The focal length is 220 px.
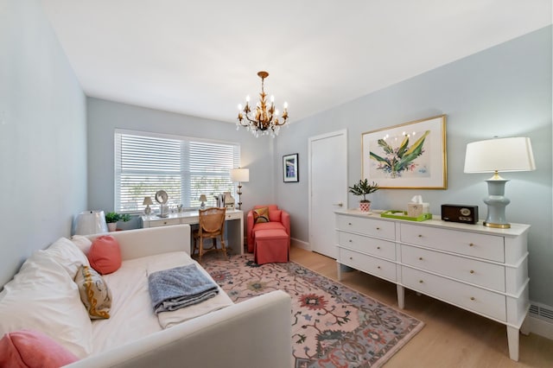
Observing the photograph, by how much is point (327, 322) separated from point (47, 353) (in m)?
1.80

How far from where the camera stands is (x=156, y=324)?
47.6 inches

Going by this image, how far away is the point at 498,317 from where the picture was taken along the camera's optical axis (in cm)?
155

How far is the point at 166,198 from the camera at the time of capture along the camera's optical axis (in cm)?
336

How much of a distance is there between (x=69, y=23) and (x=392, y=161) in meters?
3.32

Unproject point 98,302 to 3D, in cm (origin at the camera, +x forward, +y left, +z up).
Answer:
(128, 106, -71)

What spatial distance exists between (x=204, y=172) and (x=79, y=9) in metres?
2.62

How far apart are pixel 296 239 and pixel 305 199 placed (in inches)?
31.6

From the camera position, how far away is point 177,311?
1284mm

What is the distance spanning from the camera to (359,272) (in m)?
2.87

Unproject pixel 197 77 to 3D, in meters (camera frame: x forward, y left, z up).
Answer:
(2.43, 0.89, 1.20)

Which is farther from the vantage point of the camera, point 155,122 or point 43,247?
point 155,122

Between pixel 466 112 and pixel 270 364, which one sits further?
pixel 466 112

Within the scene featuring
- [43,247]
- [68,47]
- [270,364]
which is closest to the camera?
[270,364]

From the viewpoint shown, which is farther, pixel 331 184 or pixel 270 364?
pixel 331 184

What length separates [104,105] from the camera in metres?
3.10

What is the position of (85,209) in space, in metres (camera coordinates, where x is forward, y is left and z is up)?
(2.87, 2.55, -0.34)

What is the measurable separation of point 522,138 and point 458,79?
91 cm

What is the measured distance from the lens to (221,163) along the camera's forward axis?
4.12m

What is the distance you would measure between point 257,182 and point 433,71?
3.20 m

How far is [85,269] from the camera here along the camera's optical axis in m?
1.42

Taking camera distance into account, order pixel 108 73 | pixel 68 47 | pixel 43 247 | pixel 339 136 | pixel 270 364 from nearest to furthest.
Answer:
pixel 270 364
pixel 43 247
pixel 68 47
pixel 108 73
pixel 339 136

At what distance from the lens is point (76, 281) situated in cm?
132
